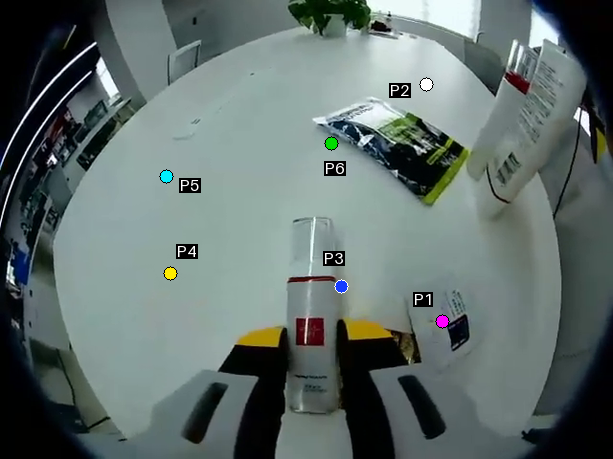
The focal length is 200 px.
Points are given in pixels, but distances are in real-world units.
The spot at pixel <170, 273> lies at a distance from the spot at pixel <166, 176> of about 14.2 cm.
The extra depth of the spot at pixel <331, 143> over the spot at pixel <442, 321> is 8.8 cm.
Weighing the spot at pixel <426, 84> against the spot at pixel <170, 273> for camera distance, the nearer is the spot at pixel <170, 273>.
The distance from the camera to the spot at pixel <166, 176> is 21.0 cm.
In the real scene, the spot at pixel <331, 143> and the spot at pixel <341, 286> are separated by 14.4 cm, point to point.
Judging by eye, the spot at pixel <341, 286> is 13.2 cm from the camera.
